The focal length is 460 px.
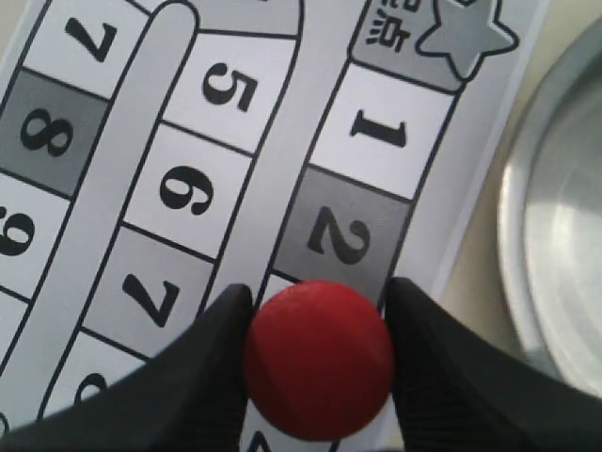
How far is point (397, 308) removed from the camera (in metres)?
0.102

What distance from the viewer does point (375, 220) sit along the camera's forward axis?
183 mm

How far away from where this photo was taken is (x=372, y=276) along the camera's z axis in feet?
0.591

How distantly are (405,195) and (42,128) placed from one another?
15.9cm

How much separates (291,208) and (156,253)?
59 millimetres

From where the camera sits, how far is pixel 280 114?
0.194m

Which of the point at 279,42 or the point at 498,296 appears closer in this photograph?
the point at 498,296

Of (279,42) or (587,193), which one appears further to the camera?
(279,42)

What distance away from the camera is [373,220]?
7.20 inches

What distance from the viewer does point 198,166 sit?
0.641ft

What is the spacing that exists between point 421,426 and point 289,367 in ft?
0.097

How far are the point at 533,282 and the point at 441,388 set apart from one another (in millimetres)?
113

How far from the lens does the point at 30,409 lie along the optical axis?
191 millimetres

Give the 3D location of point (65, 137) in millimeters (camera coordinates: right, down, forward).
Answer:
(-102, -30, 204)

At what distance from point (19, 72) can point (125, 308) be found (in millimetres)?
117

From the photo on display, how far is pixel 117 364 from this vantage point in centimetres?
18.9

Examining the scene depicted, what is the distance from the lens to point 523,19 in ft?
0.608

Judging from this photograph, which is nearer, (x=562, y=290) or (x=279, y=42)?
(x=562, y=290)

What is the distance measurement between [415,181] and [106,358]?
0.143m

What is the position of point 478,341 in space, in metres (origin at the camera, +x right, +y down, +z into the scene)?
(0.032, 0.024, 0.084)

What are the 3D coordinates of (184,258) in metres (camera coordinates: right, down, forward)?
(-0.047, 0.021, 0.191)
